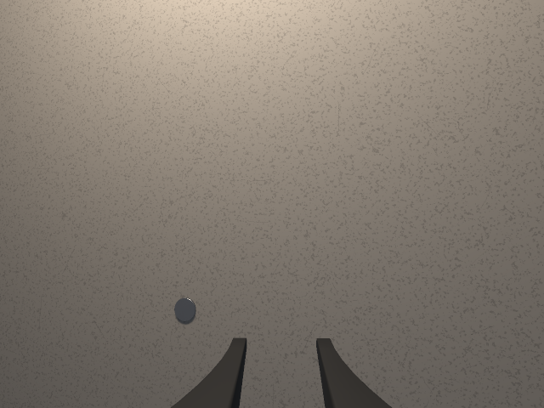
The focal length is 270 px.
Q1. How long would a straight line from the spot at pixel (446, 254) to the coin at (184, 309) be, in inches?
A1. about 10.4in

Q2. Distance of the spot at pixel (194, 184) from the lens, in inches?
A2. about 11.7in

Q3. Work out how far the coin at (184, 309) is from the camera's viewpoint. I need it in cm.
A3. about 28.4cm

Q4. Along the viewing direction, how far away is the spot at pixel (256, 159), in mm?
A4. about 286mm

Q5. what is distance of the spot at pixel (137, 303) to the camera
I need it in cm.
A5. about 29.7cm

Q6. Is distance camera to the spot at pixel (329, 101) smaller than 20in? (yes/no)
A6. yes

